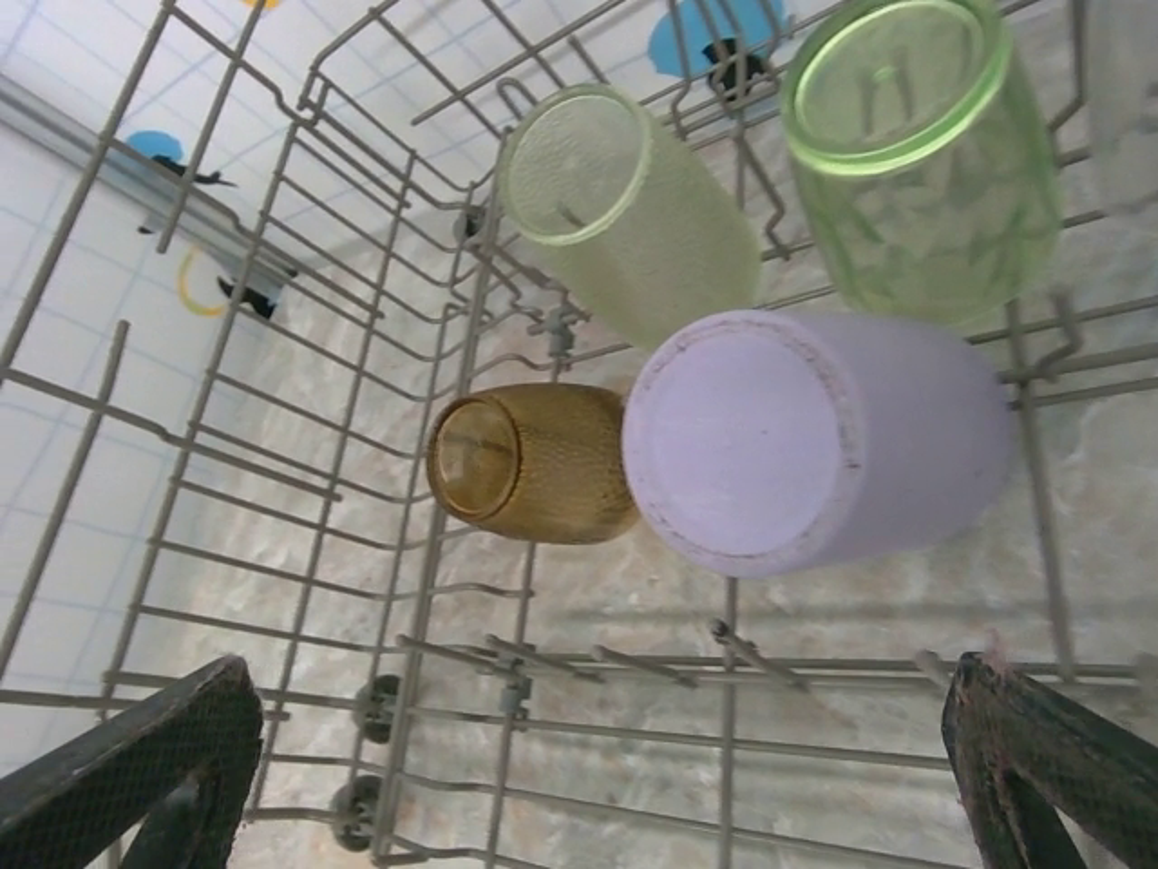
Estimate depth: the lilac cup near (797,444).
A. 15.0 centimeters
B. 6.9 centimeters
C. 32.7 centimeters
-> A. 15.0 centimeters
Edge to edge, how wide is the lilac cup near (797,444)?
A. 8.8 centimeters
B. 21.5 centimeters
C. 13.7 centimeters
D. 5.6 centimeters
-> D. 5.6 centimeters
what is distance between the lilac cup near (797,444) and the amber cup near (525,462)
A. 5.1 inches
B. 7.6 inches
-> A. 5.1 inches
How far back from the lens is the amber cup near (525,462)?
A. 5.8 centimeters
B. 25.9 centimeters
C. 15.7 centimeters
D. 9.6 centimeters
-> B. 25.9 centimeters
